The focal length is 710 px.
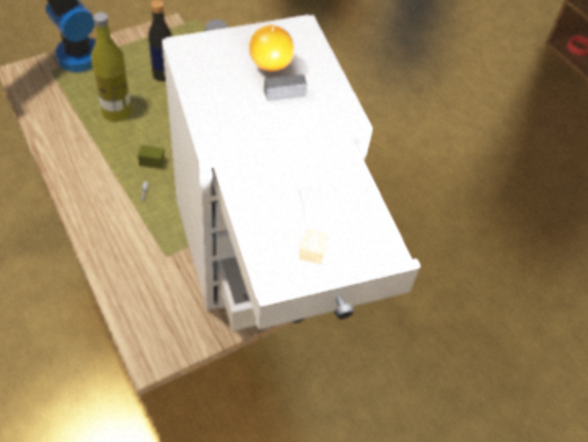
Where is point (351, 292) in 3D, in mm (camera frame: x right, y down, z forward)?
(82, 103, 1041)

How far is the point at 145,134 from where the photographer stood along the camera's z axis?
1.75 meters

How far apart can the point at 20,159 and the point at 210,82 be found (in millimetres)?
1519

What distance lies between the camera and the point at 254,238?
1133 mm

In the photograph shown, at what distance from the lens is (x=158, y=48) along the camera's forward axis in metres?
1.77

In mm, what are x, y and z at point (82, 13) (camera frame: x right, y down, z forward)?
(-528, -516, 1736)

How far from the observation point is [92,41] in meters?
1.89

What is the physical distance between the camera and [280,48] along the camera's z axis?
3.852 ft

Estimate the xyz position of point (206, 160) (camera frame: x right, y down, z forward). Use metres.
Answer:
(-0.136, -0.094, 1.101)

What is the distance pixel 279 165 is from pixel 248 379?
102.3 cm

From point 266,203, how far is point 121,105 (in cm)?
72.1

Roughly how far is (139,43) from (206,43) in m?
0.76

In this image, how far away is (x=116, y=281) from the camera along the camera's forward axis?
4.967 ft

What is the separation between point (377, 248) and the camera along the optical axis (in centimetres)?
114.1

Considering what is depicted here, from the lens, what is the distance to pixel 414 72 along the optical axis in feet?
9.44

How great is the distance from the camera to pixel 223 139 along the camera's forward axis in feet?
3.70
